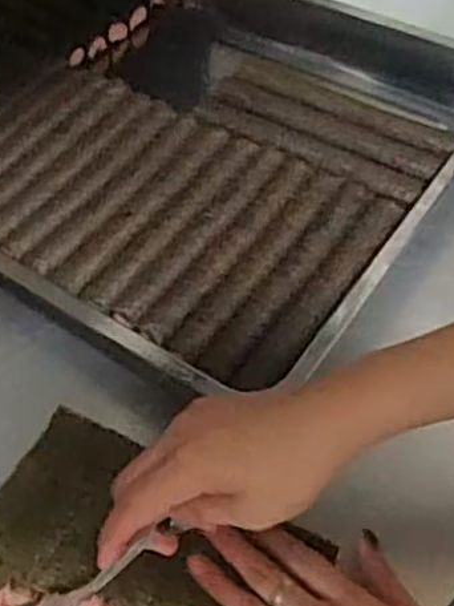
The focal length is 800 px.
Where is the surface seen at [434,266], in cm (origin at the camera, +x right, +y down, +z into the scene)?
(14.8, -2.7, 58.5)

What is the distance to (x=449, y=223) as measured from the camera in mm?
619

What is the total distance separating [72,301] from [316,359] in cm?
16.7

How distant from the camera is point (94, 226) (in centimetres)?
60.4

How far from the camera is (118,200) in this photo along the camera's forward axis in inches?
24.36

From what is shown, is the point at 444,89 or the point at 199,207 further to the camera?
the point at 444,89

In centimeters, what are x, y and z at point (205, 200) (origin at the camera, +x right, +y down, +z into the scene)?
(-1.8, -8.0, 61.3)

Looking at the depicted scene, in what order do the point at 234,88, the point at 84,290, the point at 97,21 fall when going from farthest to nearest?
the point at 97,21 → the point at 234,88 → the point at 84,290

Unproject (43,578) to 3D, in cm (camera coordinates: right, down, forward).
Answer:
(-10.9, 16.1, 46.8)

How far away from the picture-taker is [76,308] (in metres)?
0.531

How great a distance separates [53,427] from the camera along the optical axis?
20.32 inches

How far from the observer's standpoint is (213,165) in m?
0.634

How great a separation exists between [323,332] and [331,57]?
330 millimetres

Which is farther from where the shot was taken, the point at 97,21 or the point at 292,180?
the point at 97,21

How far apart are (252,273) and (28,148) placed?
23.5 centimetres

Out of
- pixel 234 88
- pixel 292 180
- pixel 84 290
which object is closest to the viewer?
pixel 84 290

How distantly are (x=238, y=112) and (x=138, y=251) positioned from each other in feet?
0.540

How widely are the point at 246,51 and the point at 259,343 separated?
0.358m

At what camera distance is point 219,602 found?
0.430 m

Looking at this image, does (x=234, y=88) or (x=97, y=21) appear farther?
(x=97, y=21)

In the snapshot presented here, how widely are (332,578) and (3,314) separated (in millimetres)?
293

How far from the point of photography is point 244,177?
62.5 centimetres

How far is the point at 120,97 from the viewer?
68.8 centimetres
